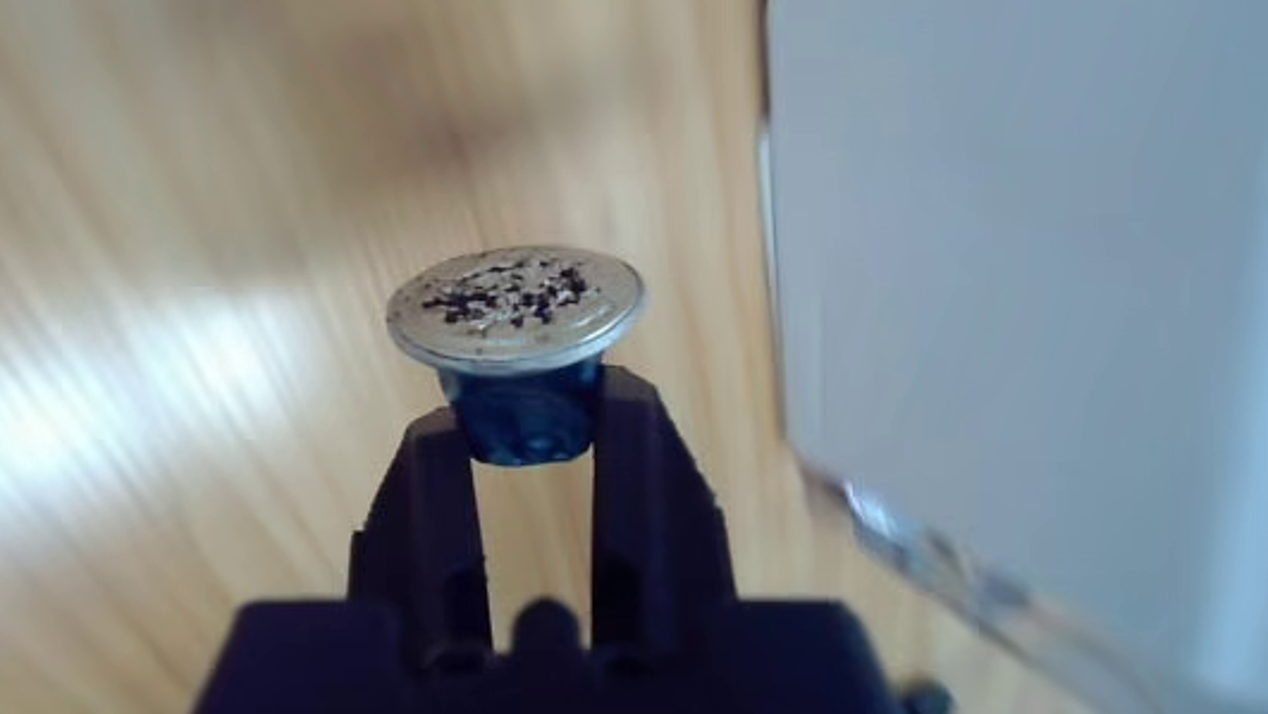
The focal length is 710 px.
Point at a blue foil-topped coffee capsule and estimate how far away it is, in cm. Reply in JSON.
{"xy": [516, 323], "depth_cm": 9.7}
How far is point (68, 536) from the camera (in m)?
0.176
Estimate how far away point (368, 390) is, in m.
0.196
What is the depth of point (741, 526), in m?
0.294
